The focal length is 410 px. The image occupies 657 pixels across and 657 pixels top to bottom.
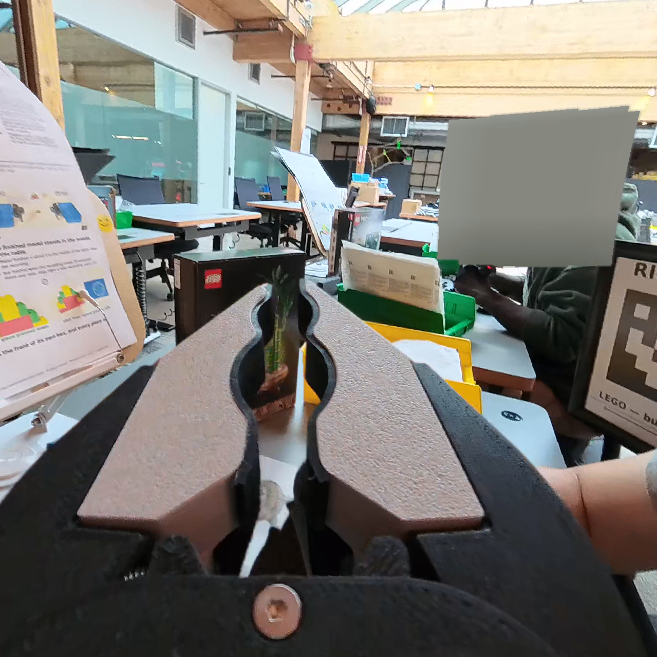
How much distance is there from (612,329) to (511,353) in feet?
1.124

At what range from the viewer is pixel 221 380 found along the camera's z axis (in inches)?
3.52

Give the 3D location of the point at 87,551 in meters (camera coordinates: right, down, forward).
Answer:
(-0.035, 0.032, 0.057)

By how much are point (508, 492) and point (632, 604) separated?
0.485 metres

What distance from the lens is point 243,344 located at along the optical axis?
0.100 meters

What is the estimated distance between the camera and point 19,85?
0.468 meters

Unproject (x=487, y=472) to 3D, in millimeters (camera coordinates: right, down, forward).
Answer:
(27, 25, 74)

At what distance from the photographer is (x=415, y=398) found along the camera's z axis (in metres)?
0.088

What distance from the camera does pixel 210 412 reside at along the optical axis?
81 millimetres

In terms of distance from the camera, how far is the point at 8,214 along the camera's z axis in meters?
0.401

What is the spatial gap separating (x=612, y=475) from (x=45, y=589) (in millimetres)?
506

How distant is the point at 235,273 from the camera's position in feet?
1.773

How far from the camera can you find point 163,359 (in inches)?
3.72

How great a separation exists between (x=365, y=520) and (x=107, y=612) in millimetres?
38

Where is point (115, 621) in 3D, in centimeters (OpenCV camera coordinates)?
(-2.6, 3.5, 4.7)

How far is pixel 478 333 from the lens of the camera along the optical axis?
1154 millimetres
